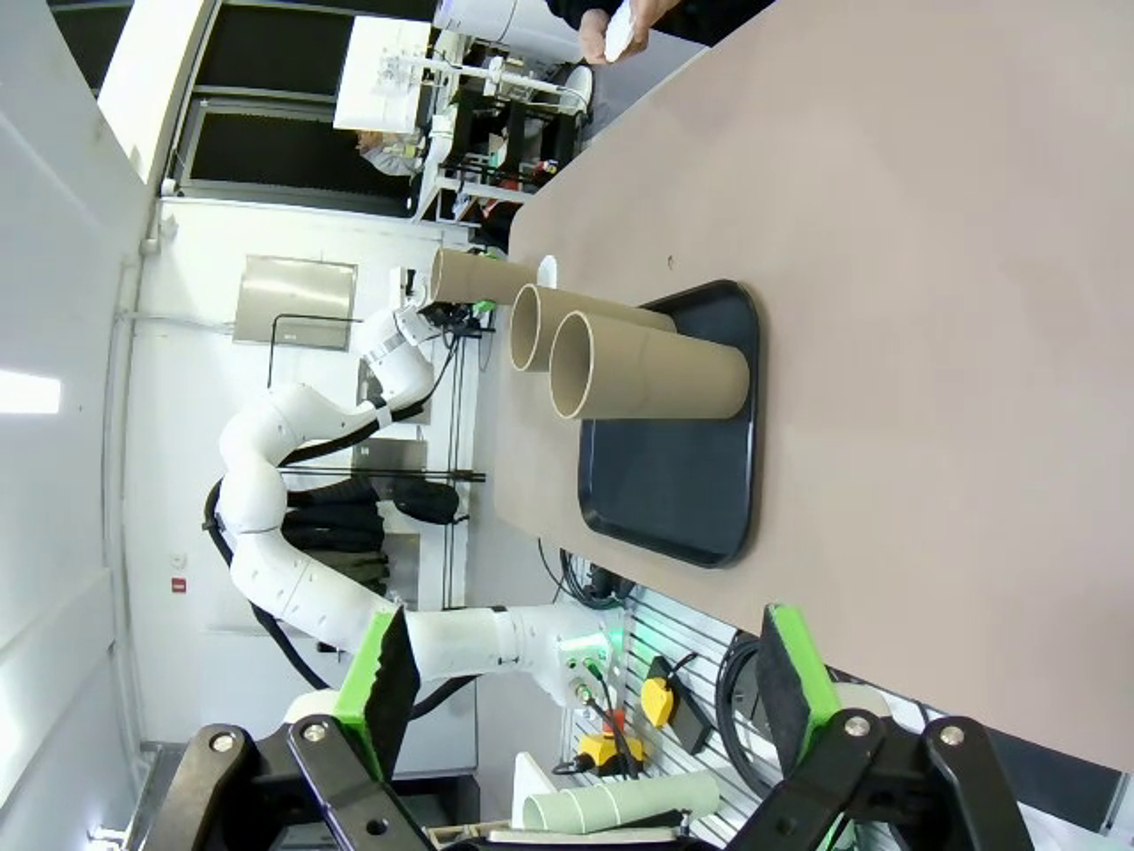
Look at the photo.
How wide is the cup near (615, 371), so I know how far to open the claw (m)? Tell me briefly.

The estimated width of the cup near (615, 371) is 0.071 m.

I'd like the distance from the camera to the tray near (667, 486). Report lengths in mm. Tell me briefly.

The tray near (667, 486) has a depth from the camera of 658 mm.

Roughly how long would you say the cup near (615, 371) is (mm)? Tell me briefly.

In real life, the cup near (615, 371) is about 170 mm long.

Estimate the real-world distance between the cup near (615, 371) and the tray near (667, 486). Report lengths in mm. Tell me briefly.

From the cup near (615, 371) to the tray near (667, 486) it is 215 mm.

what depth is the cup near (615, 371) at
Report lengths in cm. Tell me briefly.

The distance between the lens and the cup near (615, 371) is 47.9 cm.

